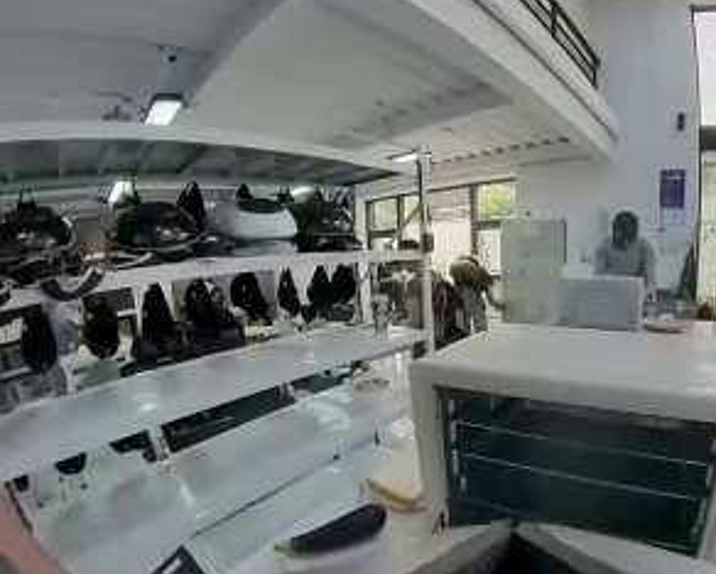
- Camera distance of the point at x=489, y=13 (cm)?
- Roughly 206.2 centimetres.
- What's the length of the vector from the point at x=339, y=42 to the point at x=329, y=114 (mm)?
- Roughly 1342 millimetres.
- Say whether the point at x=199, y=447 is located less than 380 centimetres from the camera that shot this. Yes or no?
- Yes.
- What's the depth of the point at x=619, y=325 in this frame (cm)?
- Roughly 149.1 centimetres.
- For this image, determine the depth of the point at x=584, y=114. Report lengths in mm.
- Roughly 3160 millimetres.
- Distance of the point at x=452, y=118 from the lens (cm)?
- Roughly 346.5 centimetres.
